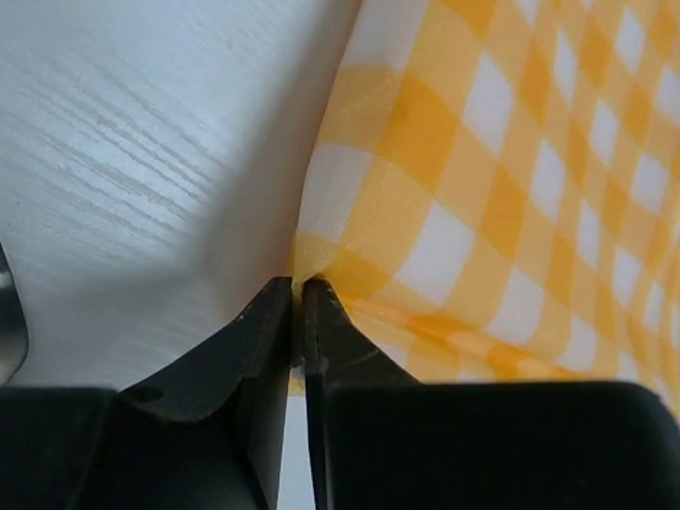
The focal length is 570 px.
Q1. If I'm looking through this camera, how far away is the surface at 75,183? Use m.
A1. about 0.130 m

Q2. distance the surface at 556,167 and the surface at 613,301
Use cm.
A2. about 8.6 cm

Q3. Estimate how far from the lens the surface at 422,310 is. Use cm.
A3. about 17.7 cm

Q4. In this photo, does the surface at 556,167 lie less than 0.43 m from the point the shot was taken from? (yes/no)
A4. yes

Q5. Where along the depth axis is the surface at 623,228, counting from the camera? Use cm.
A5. about 27.7 cm

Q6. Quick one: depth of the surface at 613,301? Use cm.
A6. about 27.2 cm

